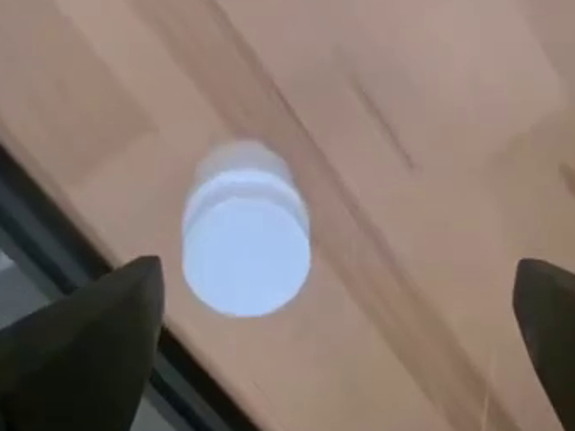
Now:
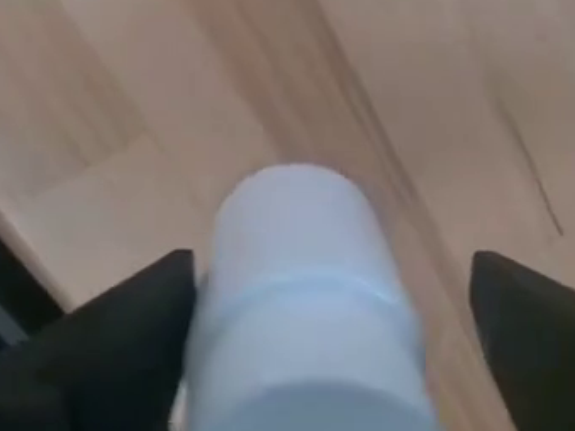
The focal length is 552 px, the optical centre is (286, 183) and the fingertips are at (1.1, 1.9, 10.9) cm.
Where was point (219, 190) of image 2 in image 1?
[197, 157]
